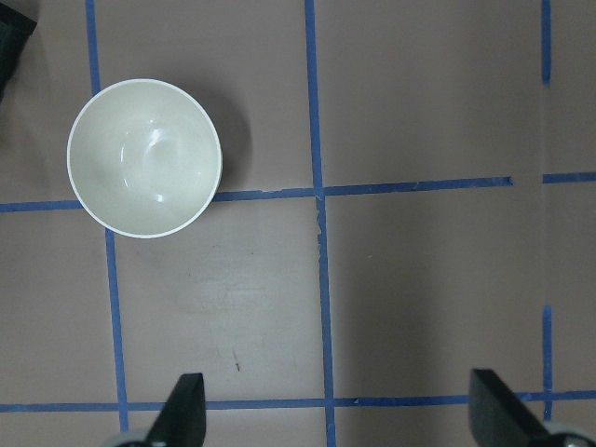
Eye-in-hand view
**What's the distance to the spot at (x=297, y=340) from the camera position? A rough figure will do.**
0.48 meters.

**Does the spot at (x=517, y=37) sit beyond the 0.2 meters mark from the camera? Yes or no?**
Yes.

**How far into the scene is the upright bowl at (x=144, y=158), counting from the camera? A rough figure will do.**
0.47 meters.

**How far away does the tabletop at (x=429, y=280) sit from the point where this was shot? A rough figure will do.**
0.47 meters.

**Between the tabletop at (x=429, y=280) and the upright bowl at (x=144, y=158), how far is it? A rough figure will do.**
0.34 meters.

**Estimate depth: the spot at (x=206, y=253). A rough figure will do.**
0.48 meters.

**In this picture, how far from the camera is the spot at (x=372, y=142)? A rough figure will do.**
0.46 meters.

